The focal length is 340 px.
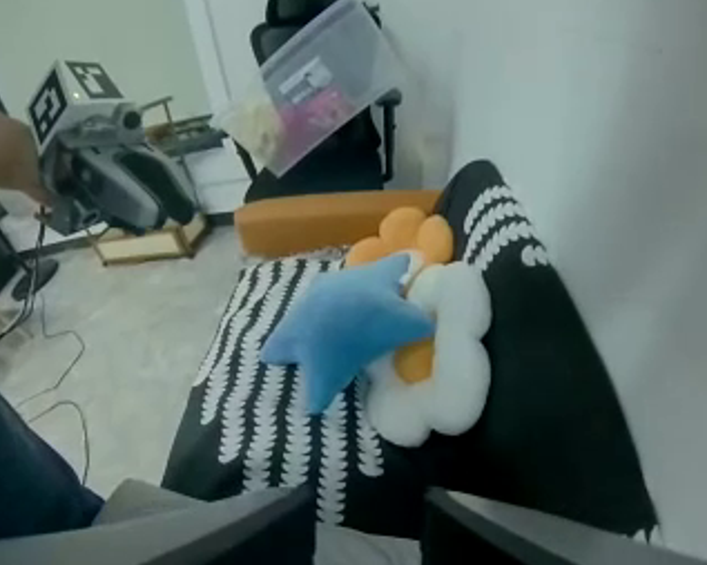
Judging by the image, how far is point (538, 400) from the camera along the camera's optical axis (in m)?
0.339

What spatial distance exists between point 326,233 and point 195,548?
2.908 feet

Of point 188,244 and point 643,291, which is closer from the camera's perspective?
point 643,291

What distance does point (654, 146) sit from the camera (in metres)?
0.229

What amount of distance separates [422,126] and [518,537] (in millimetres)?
1533

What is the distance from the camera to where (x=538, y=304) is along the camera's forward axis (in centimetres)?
40.5

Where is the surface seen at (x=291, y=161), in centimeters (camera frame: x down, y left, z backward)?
(-41.8, 21.6, -115.0)

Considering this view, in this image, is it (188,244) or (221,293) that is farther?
(188,244)

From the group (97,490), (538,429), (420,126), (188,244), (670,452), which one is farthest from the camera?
(188,244)

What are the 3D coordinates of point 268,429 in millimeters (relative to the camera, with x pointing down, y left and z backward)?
(264, 158, -569)

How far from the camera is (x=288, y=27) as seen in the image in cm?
121.5

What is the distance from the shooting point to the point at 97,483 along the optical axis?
87.4 cm

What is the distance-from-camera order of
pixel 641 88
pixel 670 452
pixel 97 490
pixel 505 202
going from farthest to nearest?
1. pixel 97 490
2. pixel 505 202
3. pixel 641 88
4. pixel 670 452

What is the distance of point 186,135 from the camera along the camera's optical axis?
1.761 meters

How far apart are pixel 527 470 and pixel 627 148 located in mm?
358

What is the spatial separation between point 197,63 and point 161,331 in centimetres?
132.4

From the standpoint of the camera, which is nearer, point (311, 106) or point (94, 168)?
point (94, 168)

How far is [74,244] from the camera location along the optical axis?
6.991ft

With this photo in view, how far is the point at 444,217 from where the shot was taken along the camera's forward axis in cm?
79.3

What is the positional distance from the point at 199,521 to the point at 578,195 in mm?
472

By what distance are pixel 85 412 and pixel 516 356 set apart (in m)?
1.526

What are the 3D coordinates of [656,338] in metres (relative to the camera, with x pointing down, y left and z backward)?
(0.041, -0.266, -0.228)

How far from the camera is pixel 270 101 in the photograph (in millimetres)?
1018
